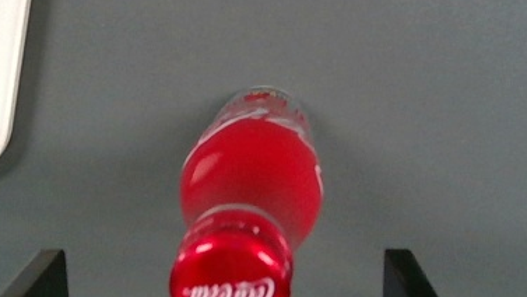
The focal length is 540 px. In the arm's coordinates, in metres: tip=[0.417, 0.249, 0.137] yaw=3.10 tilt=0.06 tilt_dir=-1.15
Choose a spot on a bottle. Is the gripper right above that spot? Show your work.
Bottle: at (252, 175)
Where the gripper would land: (220, 260)
Error right in the picture ≈ 0.009 m
Error up in the picture ≈ 0.021 m
Picture right, in the arm's axes = (cos(yaw), sin(yaw)) = (cos(3.10), sin(3.10)) = (-0.999, 0.042)
Picture up, in the arm's axes = (-sin(yaw), cos(yaw)) = (-0.042, -0.999)
Move = error right × picture right + error up × picture up = 0.009 × (-0.999, 0.042) + 0.021 × (-0.042, -0.999) = (-0.010, -0.021) m
New position = tip + move = (0.417, 0.249) + (-0.010, -0.021) = (0.407, 0.228) m
Length of the move = √((-0.010)² + (-0.021)²) = 0.023 m
Lined up (within 0.02 m)? 0.023 ≥ 0.02, so no
